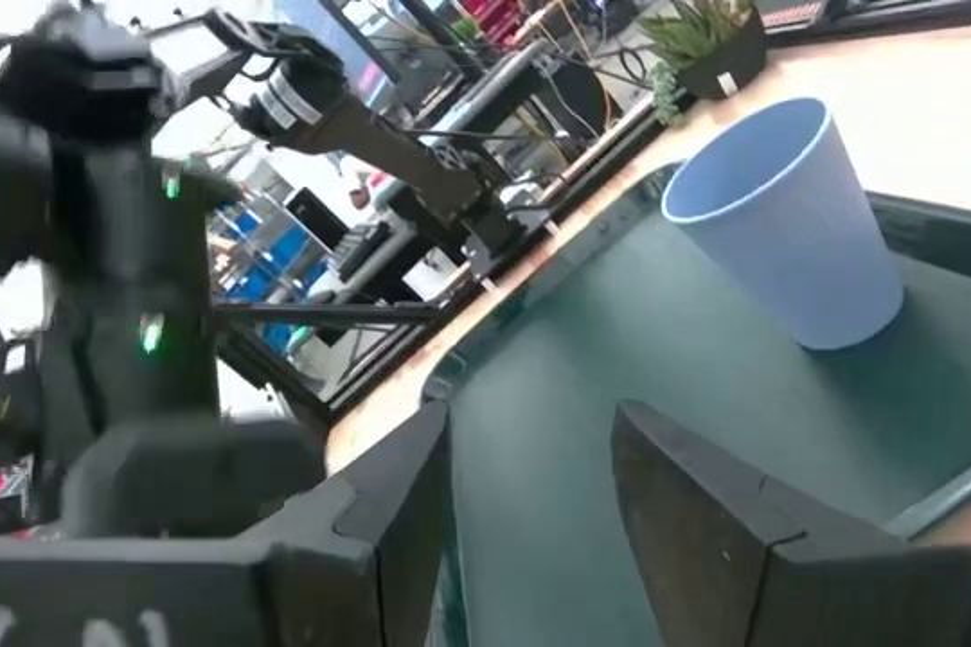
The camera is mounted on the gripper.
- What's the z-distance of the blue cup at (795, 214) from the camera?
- 24.8 cm
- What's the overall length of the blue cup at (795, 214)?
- 12.7 cm
